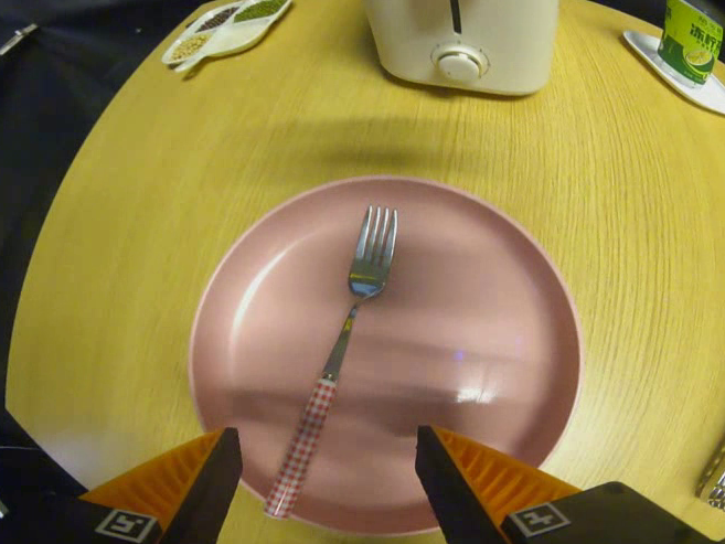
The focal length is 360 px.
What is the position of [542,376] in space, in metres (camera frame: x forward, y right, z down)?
(0.161, 0.093, 0.059)

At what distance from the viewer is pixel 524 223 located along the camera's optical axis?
19.8 centimetres

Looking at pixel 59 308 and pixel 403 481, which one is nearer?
pixel 403 481

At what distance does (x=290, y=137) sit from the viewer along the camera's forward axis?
255mm

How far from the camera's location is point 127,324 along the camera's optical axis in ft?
0.762

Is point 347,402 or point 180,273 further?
point 180,273

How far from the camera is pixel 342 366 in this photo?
188mm

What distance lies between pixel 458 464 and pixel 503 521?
4.0 centimetres

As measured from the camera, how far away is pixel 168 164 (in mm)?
278

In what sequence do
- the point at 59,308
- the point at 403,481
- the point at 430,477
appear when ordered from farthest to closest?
the point at 59,308 > the point at 403,481 > the point at 430,477

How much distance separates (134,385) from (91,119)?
76.6 centimetres

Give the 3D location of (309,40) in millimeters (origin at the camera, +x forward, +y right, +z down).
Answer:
(302, -48, -281)

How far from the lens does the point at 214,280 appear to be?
192mm

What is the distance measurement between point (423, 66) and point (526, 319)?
0.647 ft

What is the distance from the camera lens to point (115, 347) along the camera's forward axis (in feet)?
0.751

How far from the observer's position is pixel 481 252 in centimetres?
18.7

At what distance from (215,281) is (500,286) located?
0.156 m

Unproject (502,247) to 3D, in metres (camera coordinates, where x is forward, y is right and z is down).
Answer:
(0.180, 0.074, -0.015)

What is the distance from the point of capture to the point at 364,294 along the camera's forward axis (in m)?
0.194

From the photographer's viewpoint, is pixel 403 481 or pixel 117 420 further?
pixel 117 420

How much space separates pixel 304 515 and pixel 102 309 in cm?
24.0

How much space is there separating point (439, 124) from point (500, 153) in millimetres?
50

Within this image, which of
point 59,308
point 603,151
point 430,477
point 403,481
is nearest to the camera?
point 430,477
